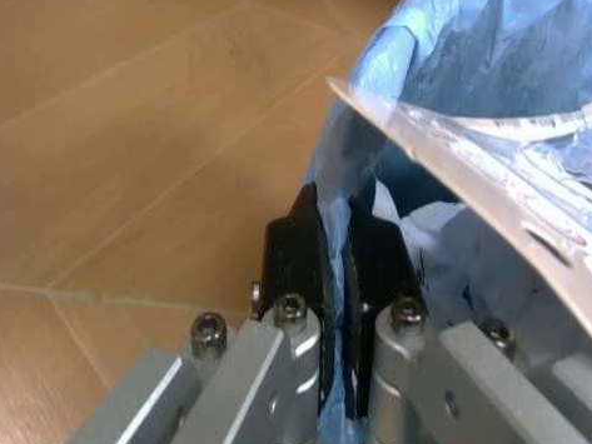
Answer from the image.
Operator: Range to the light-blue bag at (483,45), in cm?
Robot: 15.0
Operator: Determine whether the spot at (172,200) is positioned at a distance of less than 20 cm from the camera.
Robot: no
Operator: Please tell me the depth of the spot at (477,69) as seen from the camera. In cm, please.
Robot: 15.6
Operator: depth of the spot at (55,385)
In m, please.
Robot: 0.346
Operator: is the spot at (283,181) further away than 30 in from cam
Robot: no
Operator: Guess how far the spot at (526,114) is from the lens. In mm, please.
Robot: 174
